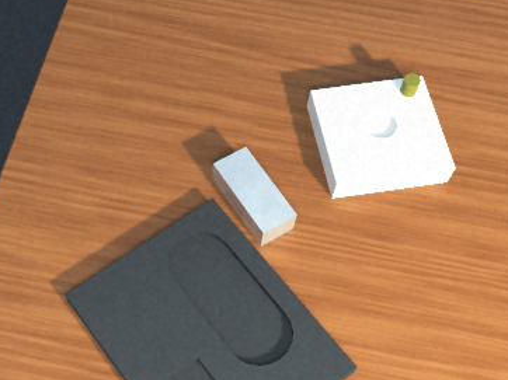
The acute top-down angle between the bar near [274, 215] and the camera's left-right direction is 57°.
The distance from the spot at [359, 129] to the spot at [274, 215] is 0.096 m.
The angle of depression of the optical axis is 60°.
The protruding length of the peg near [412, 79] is 0.013 m.
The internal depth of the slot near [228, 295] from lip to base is 0.006 m.
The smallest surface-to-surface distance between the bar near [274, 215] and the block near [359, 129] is 0.037 m.
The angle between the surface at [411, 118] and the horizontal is 0°.
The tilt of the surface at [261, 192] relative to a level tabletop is 0°.
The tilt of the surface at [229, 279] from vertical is 90°.
